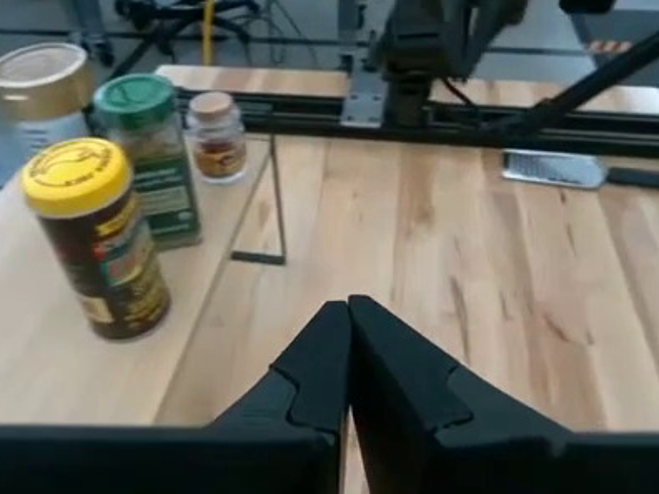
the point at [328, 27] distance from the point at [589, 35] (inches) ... 51.7
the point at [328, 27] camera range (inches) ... 106.7
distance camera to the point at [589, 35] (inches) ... 107.8
